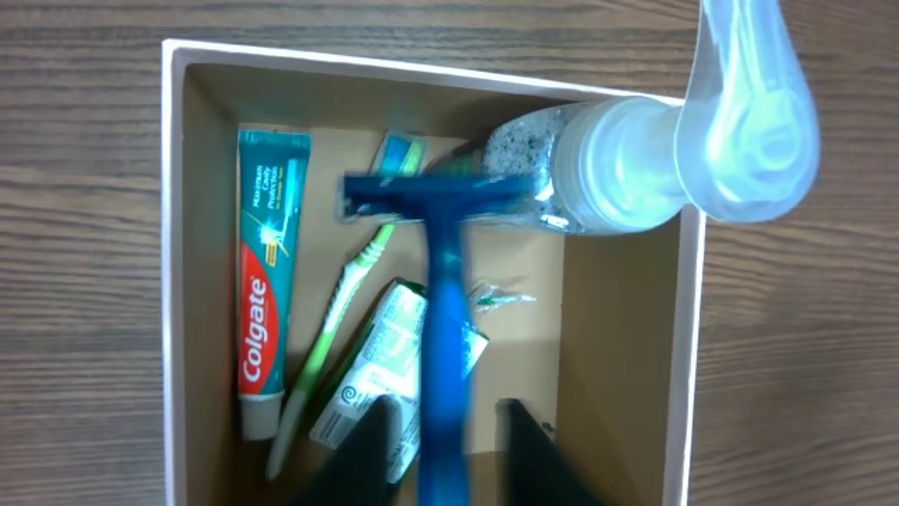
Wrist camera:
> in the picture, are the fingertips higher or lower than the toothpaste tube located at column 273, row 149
In the picture, the fingertips appear lower than the toothpaste tube located at column 273, row 149.
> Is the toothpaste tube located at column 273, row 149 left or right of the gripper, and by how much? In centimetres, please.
8.4cm left to line up with the toothpaste tube located at column 273, row 149.
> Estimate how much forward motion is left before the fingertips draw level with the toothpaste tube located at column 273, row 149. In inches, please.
Roughly 5.7in ahead of the tips.
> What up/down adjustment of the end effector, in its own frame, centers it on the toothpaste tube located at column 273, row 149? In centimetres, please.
The TCP, moving up or down in gripper coordinates to center on the toothpaste tube located at column 273, row 149, needs to go 2.2cm up.
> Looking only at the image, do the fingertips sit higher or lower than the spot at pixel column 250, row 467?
The fingertips are higher in the image.
